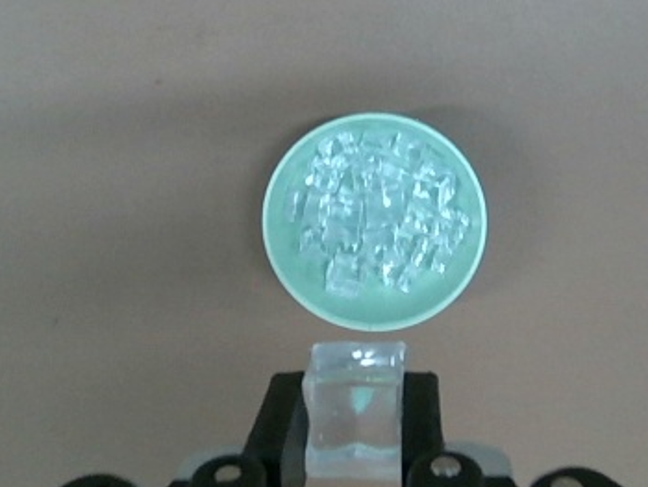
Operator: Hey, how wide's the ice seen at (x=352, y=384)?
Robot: 1.8 centimetres
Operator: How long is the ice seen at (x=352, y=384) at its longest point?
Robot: 2.6 centimetres
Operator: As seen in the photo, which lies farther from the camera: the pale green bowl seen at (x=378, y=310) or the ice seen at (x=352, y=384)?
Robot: the pale green bowl
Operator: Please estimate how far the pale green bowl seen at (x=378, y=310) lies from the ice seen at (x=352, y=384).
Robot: 32.0 centimetres
